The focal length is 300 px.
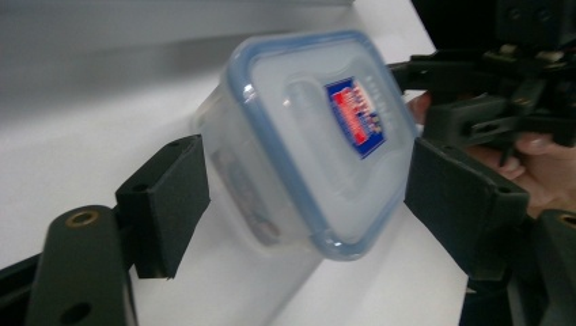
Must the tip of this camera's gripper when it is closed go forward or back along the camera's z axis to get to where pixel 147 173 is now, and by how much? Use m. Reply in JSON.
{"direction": "back", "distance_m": 0.031}

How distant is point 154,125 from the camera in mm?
126

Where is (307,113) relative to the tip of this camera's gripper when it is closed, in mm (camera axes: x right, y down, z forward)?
(3, -15, 8)

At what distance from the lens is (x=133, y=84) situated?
0.13 meters

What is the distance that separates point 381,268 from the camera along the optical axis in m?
0.20

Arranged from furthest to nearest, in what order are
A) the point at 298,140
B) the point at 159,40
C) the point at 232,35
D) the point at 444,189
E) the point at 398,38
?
1. the point at 398,38
2. the point at 232,35
3. the point at 159,40
4. the point at 298,140
5. the point at 444,189

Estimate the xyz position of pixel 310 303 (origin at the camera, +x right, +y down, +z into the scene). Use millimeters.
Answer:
(11, 72, 150)

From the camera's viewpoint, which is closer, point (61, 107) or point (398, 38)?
point (61, 107)

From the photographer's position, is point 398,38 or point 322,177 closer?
point 322,177

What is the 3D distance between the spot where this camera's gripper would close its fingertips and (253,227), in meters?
0.05

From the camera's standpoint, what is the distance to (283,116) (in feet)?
0.35

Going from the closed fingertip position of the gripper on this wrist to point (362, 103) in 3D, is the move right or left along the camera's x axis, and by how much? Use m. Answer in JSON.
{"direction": "right", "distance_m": 0.032}

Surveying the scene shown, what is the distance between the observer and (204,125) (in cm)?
13.0

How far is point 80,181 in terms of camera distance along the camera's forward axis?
0.10 meters

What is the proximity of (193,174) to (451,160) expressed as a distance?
7.7cm

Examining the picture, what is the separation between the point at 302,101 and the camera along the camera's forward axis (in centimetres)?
11.6

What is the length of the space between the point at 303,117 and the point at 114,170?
7.4cm

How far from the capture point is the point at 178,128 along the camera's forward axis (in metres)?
0.13

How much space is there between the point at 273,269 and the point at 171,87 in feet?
0.33

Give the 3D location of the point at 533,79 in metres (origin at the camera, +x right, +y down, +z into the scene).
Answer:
(0.144, -0.049, 0.171)

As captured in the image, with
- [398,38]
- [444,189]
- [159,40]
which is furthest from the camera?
[398,38]

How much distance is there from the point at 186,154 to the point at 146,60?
0.236ft

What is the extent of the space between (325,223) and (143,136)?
8.2cm

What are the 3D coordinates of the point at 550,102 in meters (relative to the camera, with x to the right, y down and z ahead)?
(0.145, -0.034, 0.162)

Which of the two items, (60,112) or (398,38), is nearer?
(60,112)

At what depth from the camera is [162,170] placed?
78 millimetres
